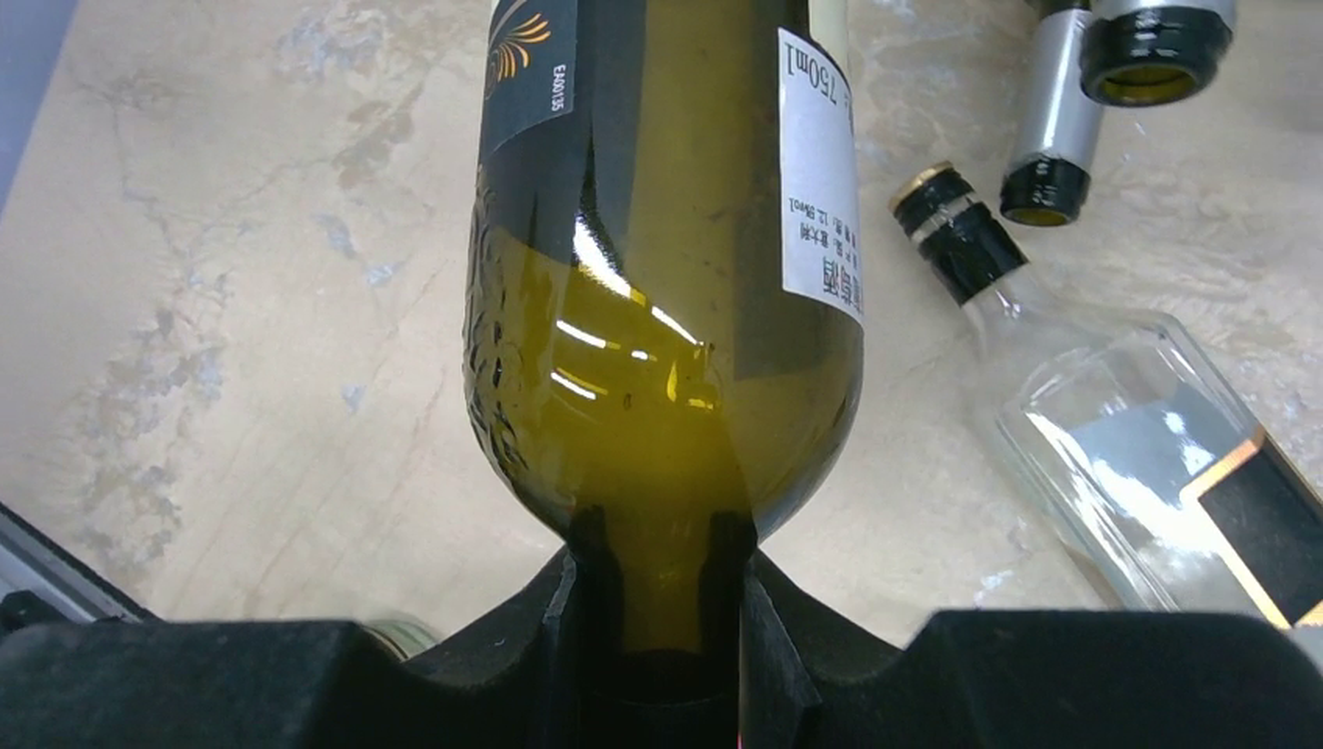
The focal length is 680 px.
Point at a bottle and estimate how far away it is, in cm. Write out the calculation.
Location: (1169, 490)
Edges: (1020, 480), (1193, 341)
Apparent span = √((1193 − 1020)² + (480 − 341)²) = 222 px
Real span ≈ 8.5 cm
Depth = focal length × real span / apparent span = 680 × 8.5 / 222 = 26.0 cm
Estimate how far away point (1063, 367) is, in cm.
27.7
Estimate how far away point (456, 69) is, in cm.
37.2
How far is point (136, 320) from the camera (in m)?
0.43
